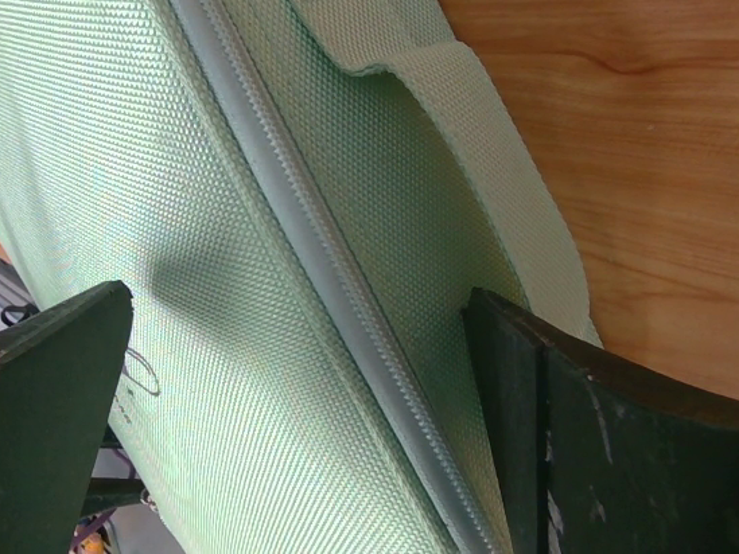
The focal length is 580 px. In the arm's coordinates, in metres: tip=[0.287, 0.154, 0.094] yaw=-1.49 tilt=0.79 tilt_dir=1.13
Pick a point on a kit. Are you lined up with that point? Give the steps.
Kit: at (198, 245)
Where the gripper would land if lowered straight down: (295, 297)
Offset right in the image ≈ -0.014 m
Offset up in the image ≈ 0.019 m
Image right, in the arm's axes = (cos(yaw), sin(yaw)) = (cos(-1.49), sin(-1.49)) = (0.081, -0.997)
Image up, in the arm's axes = (-sin(yaw), cos(yaw)) = (0.997, 0.081)
Move = offset right × image right + offset up × image up = -0.014 × (0.081, -0.997) + 0.019 × (0.997, 0.081) = (0.018, 0.015) m
Target = tip + move = (0.287, 0.154) + (0.018, 0.015) = (0.305, 0.169) m
Distance to move = √(0.018² + 0.015²) = 0.023 m
Lined up (within 0.02 m)? 0.023 ≥ 0.02, so no
